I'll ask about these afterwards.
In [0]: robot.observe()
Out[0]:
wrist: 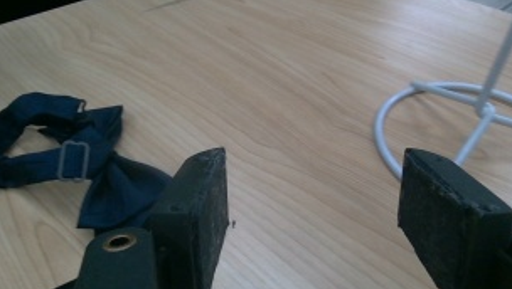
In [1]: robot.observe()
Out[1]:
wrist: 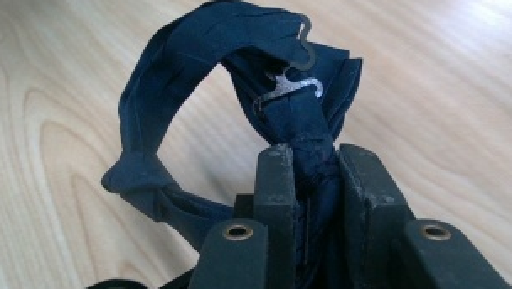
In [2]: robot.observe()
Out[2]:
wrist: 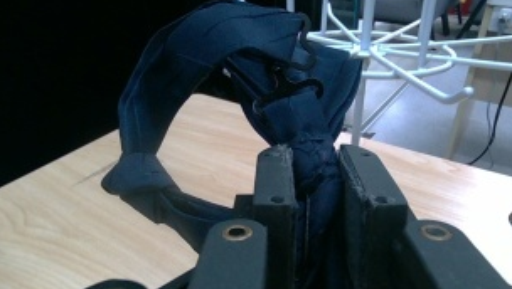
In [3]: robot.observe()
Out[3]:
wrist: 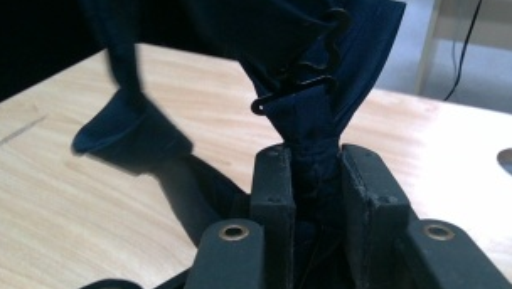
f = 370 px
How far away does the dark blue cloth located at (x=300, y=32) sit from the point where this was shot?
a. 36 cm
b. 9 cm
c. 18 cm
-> b
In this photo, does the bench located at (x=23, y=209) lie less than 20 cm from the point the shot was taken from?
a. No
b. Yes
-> a
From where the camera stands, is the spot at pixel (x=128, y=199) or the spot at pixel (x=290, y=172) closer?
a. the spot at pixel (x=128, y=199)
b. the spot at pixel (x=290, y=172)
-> b
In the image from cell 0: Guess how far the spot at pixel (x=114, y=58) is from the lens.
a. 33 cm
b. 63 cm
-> a
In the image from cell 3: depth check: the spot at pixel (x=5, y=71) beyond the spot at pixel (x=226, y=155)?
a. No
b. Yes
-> b
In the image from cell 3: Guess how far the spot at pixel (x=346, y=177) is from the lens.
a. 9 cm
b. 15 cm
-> a
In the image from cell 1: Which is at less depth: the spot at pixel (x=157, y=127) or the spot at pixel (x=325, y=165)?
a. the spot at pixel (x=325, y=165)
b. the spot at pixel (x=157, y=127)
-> a
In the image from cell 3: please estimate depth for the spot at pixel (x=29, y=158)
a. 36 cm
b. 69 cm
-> a
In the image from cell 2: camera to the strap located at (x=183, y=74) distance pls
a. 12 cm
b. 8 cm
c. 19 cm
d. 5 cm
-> a
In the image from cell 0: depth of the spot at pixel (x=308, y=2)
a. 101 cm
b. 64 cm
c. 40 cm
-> c
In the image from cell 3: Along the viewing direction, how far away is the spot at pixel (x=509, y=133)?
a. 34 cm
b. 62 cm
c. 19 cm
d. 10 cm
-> a
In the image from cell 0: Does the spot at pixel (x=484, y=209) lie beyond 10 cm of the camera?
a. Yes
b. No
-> b
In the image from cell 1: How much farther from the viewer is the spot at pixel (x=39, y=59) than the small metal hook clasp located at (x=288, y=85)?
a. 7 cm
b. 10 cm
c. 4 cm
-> b
